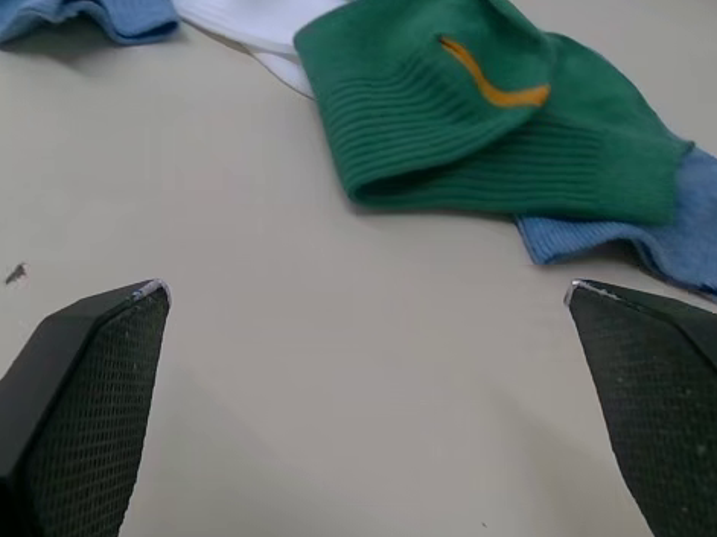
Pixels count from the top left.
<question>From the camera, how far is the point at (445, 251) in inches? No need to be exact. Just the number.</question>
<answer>7</answer>
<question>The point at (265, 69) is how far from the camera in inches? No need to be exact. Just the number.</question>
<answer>9</answer>
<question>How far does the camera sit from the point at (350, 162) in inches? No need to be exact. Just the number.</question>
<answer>7</answer>
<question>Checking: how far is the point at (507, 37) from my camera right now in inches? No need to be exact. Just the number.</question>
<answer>9</answer>
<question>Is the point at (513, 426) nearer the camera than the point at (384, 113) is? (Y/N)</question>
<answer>Y</answer>
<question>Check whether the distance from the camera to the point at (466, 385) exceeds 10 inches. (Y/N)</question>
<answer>N</answer>
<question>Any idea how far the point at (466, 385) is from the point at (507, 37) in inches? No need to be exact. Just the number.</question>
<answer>5</answer>
